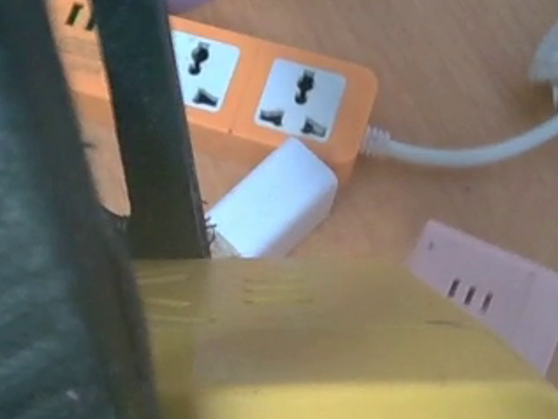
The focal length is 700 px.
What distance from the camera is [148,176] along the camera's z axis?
0.363ft

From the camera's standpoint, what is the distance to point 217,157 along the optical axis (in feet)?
1.087

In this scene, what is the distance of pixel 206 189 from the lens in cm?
32.7

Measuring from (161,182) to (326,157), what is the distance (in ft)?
0.649

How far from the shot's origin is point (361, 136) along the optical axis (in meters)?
0.308

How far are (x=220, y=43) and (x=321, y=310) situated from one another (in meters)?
0.260

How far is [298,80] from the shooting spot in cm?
31.6

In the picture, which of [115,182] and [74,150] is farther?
[115,182]

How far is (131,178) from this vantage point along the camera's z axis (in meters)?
0.111

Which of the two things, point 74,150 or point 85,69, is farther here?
point 85,69

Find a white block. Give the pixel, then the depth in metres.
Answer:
(270, 199), 0.276 metres

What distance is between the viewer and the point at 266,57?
319mm

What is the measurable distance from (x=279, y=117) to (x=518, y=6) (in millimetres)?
146

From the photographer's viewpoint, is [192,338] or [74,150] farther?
[192,338]

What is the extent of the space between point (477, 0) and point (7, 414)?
1.210 ft

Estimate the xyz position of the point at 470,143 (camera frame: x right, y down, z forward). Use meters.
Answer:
(0.091, -0.031, 0.342)

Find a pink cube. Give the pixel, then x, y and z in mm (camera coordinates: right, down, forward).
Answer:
(490, 296), at (76, 32, 256)

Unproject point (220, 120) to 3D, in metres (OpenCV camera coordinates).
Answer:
(-0.026, -0.039, 0.308)

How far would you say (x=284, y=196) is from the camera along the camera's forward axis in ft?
0.909
